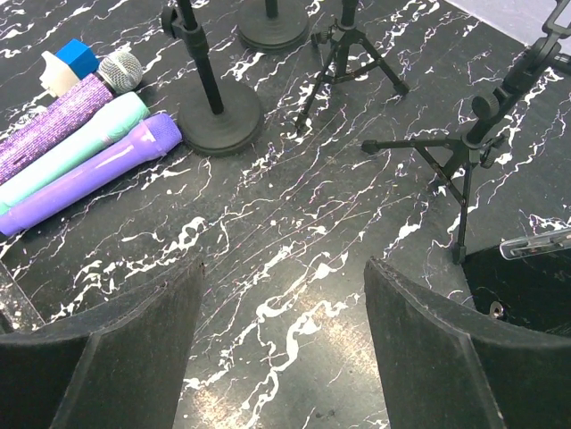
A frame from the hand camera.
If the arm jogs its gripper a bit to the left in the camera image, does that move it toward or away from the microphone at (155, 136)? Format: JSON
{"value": "toward"}
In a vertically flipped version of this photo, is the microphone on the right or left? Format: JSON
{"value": "left"}
